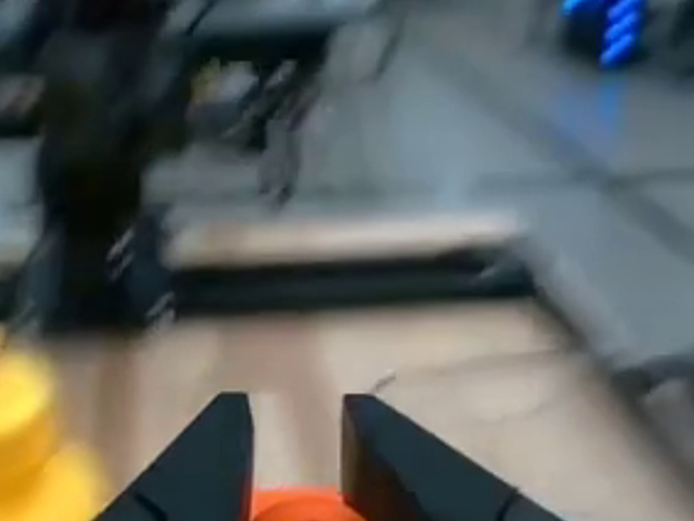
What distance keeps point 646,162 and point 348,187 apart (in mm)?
1317

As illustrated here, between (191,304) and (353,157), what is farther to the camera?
(353,157)

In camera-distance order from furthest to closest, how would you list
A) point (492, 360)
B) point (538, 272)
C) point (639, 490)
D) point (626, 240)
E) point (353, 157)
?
point (353, 157)
point (626, 240)
point (538, 272)
point (492, 360)
point (639, 490)

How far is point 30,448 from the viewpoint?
25.5cm

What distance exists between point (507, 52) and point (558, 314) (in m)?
4.99

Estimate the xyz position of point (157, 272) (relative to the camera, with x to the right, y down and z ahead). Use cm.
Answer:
(-15.6, 1.0, 64.3)

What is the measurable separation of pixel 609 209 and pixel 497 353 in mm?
2743

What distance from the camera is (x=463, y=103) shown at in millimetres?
4428

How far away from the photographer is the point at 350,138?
154.74 inches

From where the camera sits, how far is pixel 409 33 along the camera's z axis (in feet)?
19.06

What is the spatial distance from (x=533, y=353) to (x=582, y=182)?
2955mm

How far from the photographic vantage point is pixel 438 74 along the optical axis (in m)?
4.93

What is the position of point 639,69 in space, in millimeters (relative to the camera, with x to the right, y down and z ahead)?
(1694, -1120, 5064)

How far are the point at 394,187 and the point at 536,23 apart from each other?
3.15 m

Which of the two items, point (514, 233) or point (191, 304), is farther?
point (514, 233)

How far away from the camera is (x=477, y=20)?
6117 millimetres

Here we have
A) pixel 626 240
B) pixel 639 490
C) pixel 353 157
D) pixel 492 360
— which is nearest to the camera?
pixel 639 490

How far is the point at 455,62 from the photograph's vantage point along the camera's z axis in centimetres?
523.8

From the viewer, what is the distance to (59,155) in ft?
1.83

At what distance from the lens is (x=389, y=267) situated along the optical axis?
72.8cm

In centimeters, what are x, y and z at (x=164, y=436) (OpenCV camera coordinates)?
(-12.2, 11.8, 51.9)

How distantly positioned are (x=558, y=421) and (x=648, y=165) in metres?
3.32
